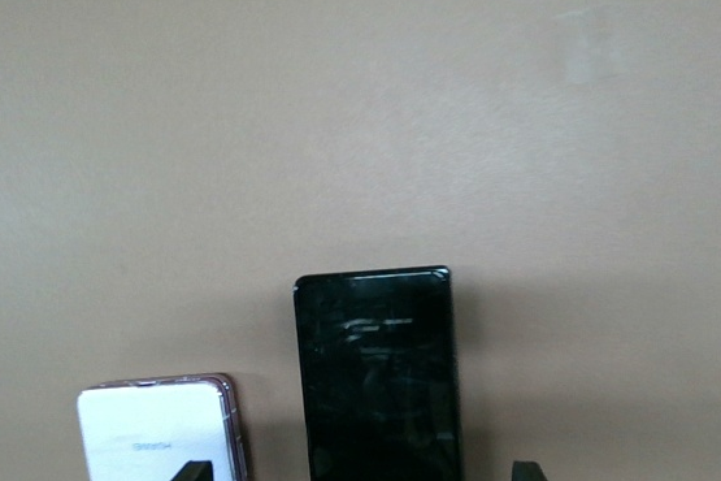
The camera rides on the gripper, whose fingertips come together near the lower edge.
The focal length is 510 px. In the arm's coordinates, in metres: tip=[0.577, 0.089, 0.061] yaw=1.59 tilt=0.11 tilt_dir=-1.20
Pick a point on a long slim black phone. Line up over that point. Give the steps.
Long slim black phone: at (379, 420)
Going straight down, the gripper lands at: (385, 406)
Gap right in the image ≈ -0.002 m
Gap up in the image ≈ -0.007 m
Image right, in the arm's axes = (cos(yaw), sin(yaw)) = (cos(1.59), sin(1.59)) = (-0.019, 1.000)
Image up, in the arm's axes = (-sin(yaw), cos(yaw)) = (-1.000, -0.019)
Move = gap right × image right + gap up × image up = -0.002 × (-0.019, 1.000) + (-0.007) × (-1.000, -0.019) = (0.007, -0.002) m
New position = tip + move = (0.577, 0.089) + (0.007, -0.002) = (0.584, 0.087) m
Length of the move = √(0.007² + (-0.002)²) = 0.007 m
Lined up to begin with (within 0.02 m)? 0.007 < 0.02, so yes
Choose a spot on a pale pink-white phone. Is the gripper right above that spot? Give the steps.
Pale pink-white phone: at (159, 453)
Going straight down, the gripper lands at: (385, 406)
Gap right in the image ≈ -0.108 m
Gap up in the image ≈ -0.026 m
Image right, in the arm's axes = (cos(yaw), sin(yaw)) = (cos(1.59), sin(1.59)) = (-0.019, 1.000)
Image up, in the arm's axes = (-sin(yaw), cos(yaw)) = (-1.000, -0.019)
Move = gap right × image right + gap up × image up = -0.108 × (-0.019, 1.000) + (-0.026) × (-1.000, -0.019) = (0.028, -0.108) m
New position = tip + move = (0.577, 0.089) + (0.028, -0.108) = (0.605, -0.019) m
Length of the move = √(0.028² + (-0.108)²) = 0.112 m
Lined up (within 0.02 m)? 0.112 ≥ 0.02, so no
